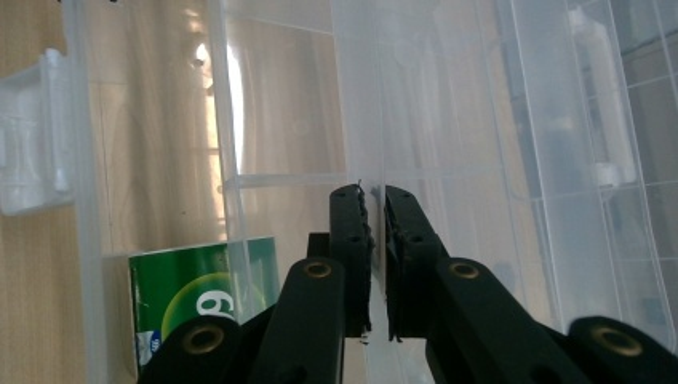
How far apart are pixel [21, 293] and pixel [75, 148] in real space, point to point? In meters, please.
Measured in 3D, the distance from pixel [21, 293] to pixel [75, 148] is 0.123 m.
hey which is further back, pixel [267, 357] or pixel [223, 188]
For pixel [267, 357] versus pixel [223, 188], the deeper object is pixel [223, 188].
what depth is pixel [208, 164] at
In meters, please.
In this image, the depth of pixel [208, 164] is roughly 0.271 m.
